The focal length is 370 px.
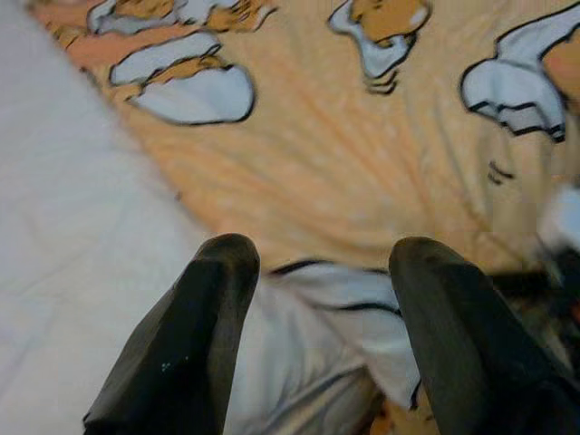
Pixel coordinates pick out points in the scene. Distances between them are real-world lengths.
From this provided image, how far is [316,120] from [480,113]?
0.161 m

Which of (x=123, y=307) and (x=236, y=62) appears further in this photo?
(x=236, y=62)

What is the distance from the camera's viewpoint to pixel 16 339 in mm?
271

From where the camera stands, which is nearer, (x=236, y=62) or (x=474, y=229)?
(x=474, y=229)

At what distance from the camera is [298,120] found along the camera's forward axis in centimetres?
36.3

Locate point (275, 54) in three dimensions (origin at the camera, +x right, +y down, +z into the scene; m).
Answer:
(-0.022, -0.196, 0.437)

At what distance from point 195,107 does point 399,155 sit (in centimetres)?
20.6

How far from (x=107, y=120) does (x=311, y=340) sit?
12.73 inches

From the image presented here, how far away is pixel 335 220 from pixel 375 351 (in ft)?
0.341

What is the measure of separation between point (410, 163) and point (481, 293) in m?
0.273

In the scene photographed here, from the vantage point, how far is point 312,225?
0.292 m

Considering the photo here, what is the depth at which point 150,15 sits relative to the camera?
540 millimetres

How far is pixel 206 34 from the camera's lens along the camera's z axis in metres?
0.481

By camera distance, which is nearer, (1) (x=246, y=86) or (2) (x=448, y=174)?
(2) (x=448, y=174)

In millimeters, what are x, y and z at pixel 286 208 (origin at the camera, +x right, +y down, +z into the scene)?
(-6, -9, 298)

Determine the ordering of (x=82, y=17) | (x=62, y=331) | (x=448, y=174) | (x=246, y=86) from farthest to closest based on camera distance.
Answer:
(x=82, y=17) > (x=246, y=86) > (x=448, y=174) > (x=62, y=331)

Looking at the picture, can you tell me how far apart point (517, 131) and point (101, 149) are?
42.1 cm

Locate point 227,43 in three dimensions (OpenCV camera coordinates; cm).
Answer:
(-8.3, -22.2, 46.1)

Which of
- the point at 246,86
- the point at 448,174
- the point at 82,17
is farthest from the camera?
the point at 82,17

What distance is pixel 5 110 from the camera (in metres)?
0.445

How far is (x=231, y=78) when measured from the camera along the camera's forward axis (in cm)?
40.6

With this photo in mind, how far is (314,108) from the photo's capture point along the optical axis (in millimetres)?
372

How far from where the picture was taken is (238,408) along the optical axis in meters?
0.288
